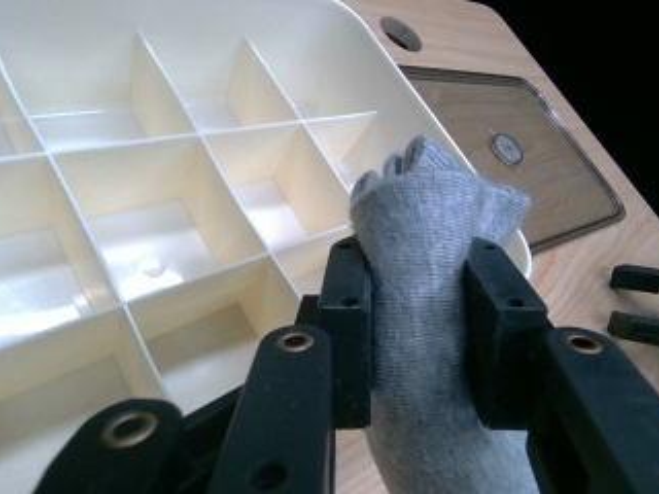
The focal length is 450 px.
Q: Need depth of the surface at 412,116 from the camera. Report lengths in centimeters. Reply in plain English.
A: It's 27.5 cm away.
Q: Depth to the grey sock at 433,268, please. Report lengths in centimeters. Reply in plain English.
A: It's 9.5 cm away.
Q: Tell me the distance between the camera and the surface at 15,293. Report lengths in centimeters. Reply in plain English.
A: The depth is 21.9 cm.
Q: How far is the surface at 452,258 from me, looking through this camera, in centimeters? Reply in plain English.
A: Its depth is about 9.7 cm.
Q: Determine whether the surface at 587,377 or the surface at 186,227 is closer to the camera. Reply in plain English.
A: It looks like the surface at 587,377 is nearer.
